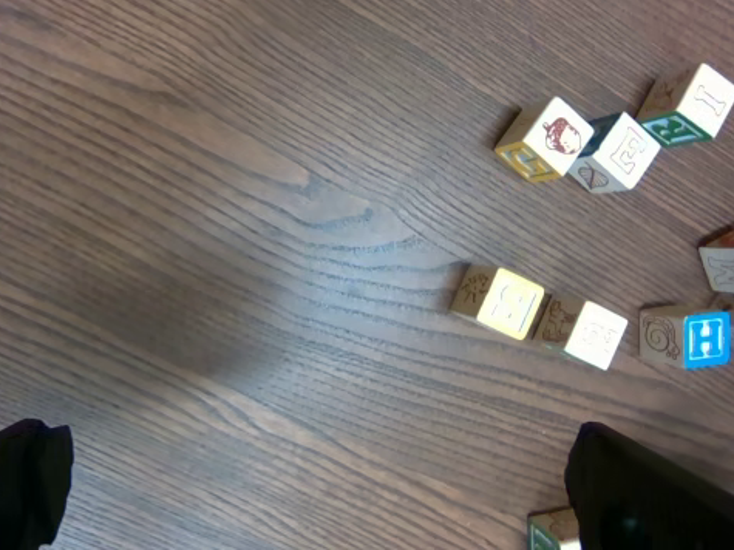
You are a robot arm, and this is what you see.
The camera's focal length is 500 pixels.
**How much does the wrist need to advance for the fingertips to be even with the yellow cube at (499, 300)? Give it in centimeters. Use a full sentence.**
Ignoring sideways offset, the yellow cube at (499, 300) is ahead of the fingertips along the gripper's axis by 15.8 cm.

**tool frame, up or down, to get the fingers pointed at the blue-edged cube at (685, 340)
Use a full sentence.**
In the gripper's own frame, the vertical direction toward the blue-edged cube at (685, 340) is down.

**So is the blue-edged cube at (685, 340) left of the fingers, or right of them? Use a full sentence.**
To grasp the blue-edged cube at (685, 340), the jaws have to slide right.

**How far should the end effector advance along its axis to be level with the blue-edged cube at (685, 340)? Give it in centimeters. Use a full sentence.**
In the gripper's forward direction, the gap from the tips to the blue-edged cube at (685, 340) measures 16.8 cm.

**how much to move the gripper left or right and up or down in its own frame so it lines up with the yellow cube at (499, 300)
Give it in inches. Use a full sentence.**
To center the yellow cube at (499, 300) on the tool axis, the gripper moves 4.1 in right and 2.2 in down.

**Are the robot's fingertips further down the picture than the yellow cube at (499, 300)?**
Yes.

